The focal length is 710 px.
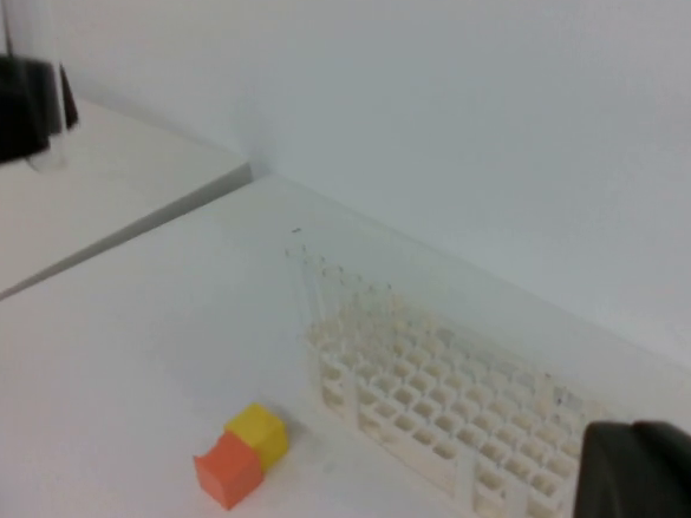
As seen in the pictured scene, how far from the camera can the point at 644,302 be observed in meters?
0.606

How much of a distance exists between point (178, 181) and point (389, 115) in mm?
297

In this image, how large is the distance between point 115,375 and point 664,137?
468 mm

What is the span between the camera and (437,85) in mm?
628

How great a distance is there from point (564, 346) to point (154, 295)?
380mm

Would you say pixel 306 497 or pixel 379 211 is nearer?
pixel 306 497

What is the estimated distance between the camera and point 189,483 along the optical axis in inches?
19.87

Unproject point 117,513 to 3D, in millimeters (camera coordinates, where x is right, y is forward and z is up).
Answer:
(-156, 488, -175)

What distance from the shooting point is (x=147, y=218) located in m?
0.798

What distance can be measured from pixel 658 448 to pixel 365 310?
0.500 m

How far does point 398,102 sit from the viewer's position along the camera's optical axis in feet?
2.197

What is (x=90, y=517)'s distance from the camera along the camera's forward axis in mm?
487

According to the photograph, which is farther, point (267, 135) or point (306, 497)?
point (267, 135)

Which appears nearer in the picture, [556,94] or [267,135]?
[556,94]

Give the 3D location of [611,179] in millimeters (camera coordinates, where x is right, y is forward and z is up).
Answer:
(208, 565, 62)

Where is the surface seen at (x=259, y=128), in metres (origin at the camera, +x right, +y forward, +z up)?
(-0.101, 0.841, 0.154)

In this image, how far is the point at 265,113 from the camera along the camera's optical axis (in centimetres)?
82.0

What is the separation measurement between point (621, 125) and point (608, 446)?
0.480 meters

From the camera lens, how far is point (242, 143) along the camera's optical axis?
88.1 cm

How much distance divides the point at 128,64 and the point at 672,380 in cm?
76.1

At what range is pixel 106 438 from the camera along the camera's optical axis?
0.544 metres
